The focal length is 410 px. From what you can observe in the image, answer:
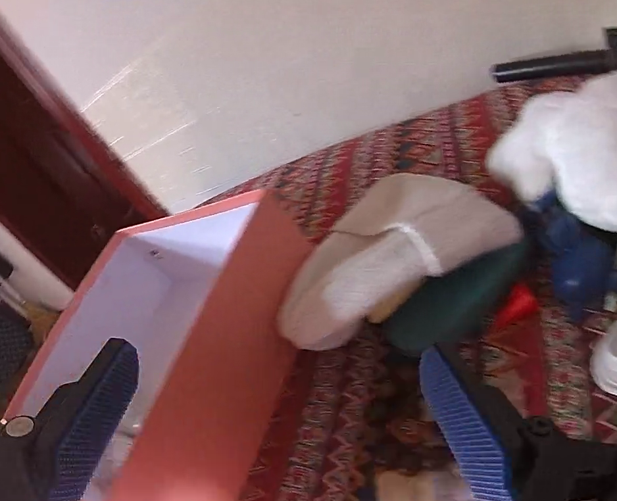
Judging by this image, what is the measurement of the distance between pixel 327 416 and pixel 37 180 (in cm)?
173.9

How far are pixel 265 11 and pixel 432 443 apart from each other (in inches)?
26.00

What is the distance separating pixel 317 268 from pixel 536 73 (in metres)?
0.438

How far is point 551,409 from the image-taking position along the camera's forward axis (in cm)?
22.3

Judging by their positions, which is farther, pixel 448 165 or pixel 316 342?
pixel 448 165

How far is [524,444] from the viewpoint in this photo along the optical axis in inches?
2.95

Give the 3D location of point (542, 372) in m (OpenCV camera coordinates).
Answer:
(0.168, 0.088, 0.247)

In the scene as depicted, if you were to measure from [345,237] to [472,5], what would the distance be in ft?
1.547

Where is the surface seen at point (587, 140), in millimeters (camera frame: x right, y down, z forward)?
(197, -73, 226)

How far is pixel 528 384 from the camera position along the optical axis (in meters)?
0.246

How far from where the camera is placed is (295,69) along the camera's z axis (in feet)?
2.219

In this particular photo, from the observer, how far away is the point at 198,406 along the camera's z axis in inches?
10.65

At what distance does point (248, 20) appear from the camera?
0.617m

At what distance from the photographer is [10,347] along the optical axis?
1.920 m

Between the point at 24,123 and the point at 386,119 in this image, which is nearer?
the point at 386,119

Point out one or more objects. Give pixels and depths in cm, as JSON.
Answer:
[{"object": "hat", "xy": [385, 255], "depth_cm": 28.8}]

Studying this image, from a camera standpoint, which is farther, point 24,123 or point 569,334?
point 24,123

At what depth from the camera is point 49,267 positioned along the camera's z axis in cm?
151.2
